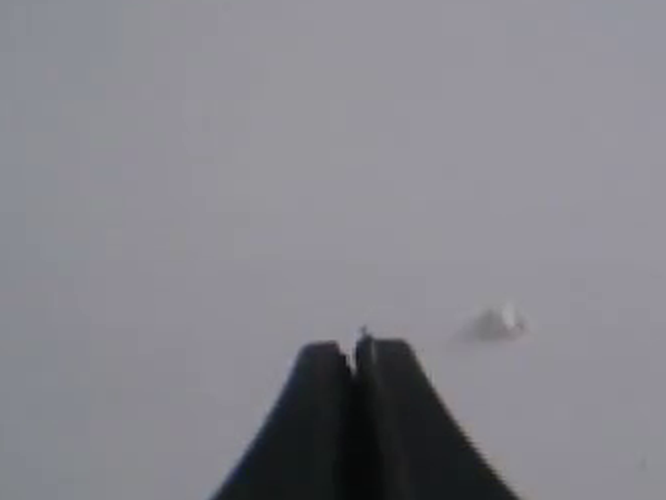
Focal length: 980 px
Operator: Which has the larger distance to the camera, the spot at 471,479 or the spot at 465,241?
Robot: Looks like the spot at 465,241.
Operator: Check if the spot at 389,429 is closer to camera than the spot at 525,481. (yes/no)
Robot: yes
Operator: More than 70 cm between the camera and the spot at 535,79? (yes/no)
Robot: no
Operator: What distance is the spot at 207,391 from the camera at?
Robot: 46.1 cm, roughly.
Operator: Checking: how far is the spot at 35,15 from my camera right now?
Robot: 35.9 cm from the camera.
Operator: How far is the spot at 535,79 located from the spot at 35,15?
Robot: Looks like 19.5 cm.
